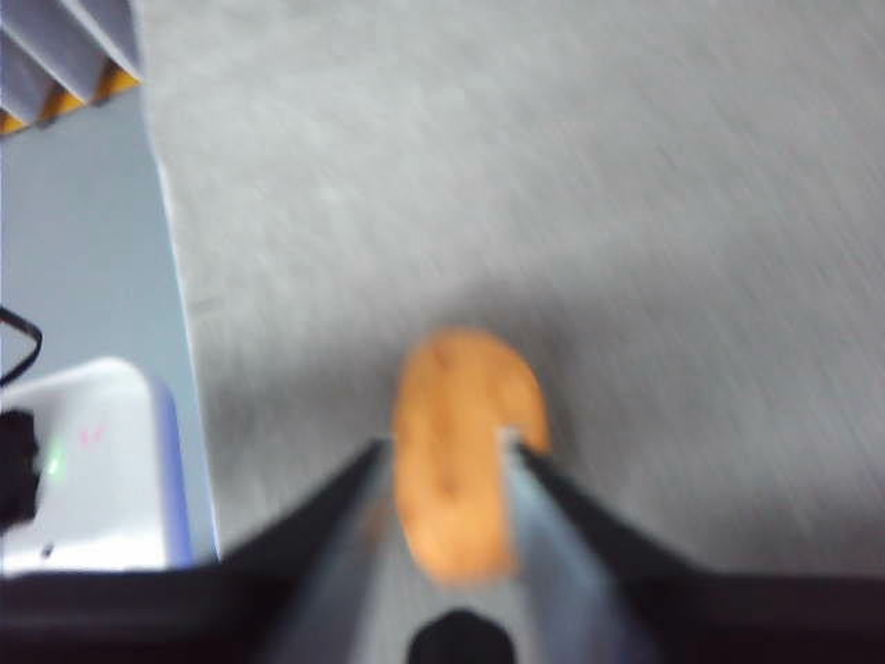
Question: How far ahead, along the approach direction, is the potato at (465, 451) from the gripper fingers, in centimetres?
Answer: ~7.4 centimetres

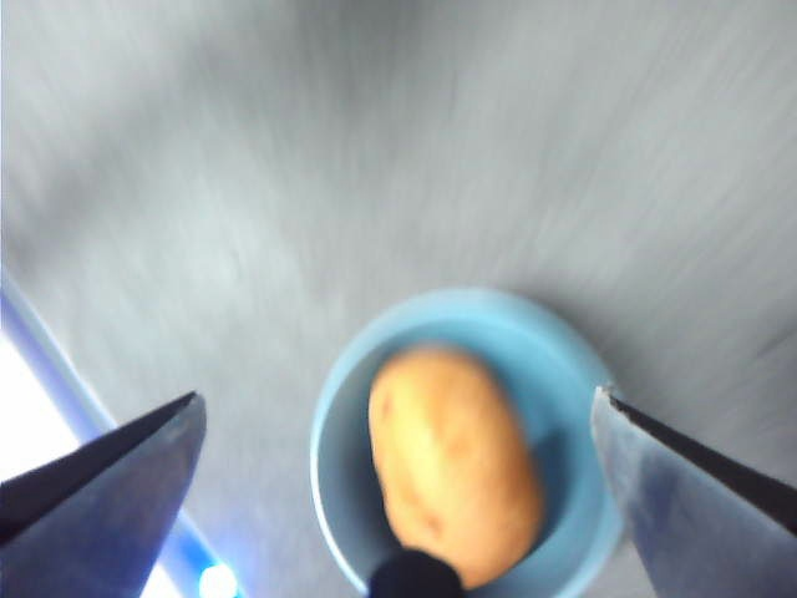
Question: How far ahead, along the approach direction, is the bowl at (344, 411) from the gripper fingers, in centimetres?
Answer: ~8.9 centimetres

